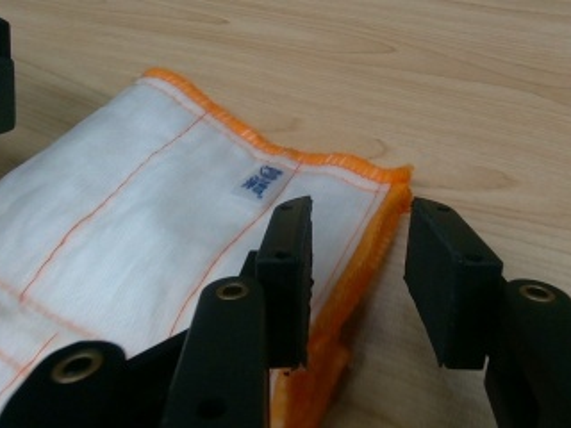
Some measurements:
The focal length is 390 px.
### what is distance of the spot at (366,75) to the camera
184 mm

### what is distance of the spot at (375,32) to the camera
199 mm

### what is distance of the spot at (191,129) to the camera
147 mm

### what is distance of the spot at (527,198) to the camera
136 mm

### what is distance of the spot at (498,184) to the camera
141 mm

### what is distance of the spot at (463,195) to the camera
141 mm

